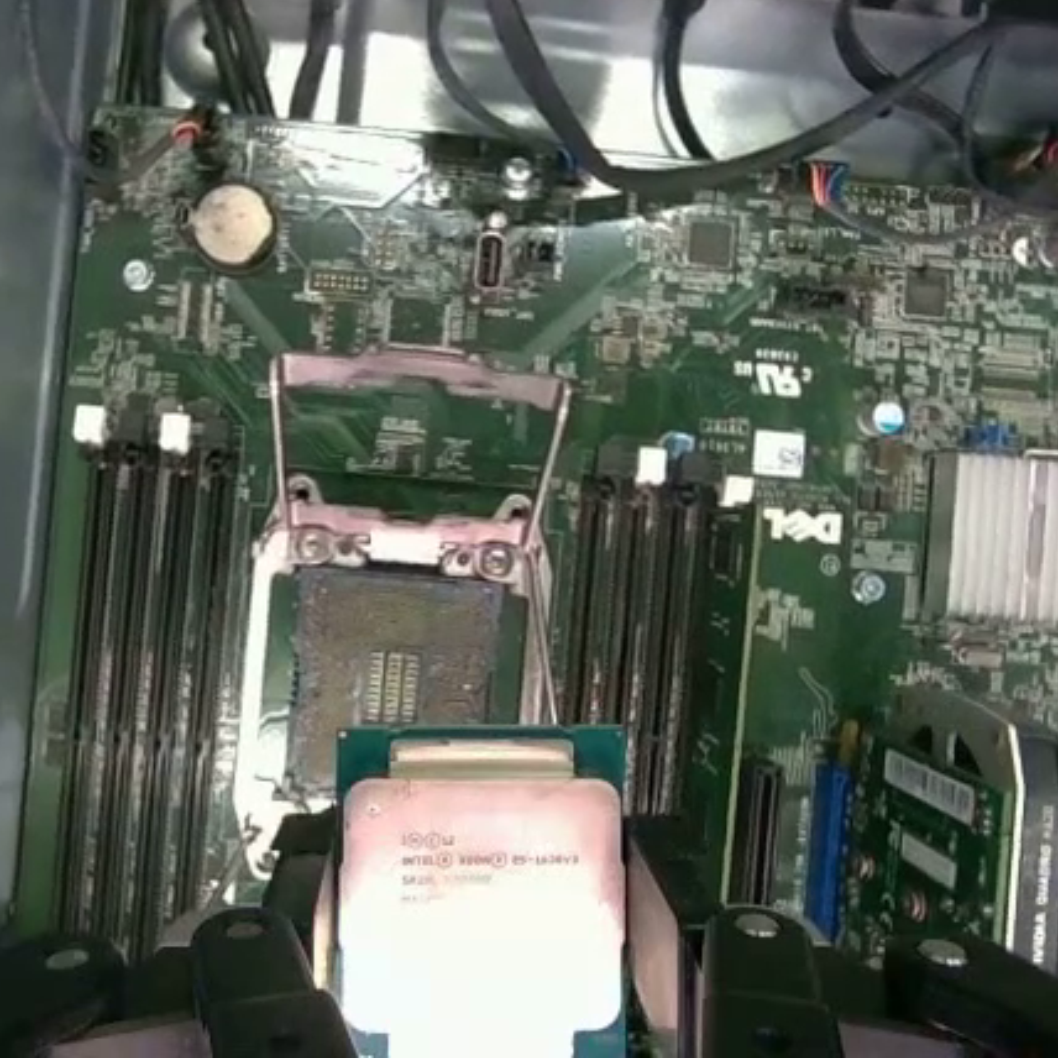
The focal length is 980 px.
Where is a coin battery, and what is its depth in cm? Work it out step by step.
Location: (231, 226)
Opposite edges: (202, 193), (266, 258)
Apparent size = sqrt((266 - 202)^2 + (258 - 193)^2) = 91 px
Physical size: about 2.3 cm
Distance = focal length * physical size / apparent size = 980 * 2.3 / 91 = 24.8 cm
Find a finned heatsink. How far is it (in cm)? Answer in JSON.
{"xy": [1024, 535], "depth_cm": 24.7}
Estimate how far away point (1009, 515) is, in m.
0.247
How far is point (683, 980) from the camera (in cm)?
10.7
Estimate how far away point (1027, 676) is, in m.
0.256
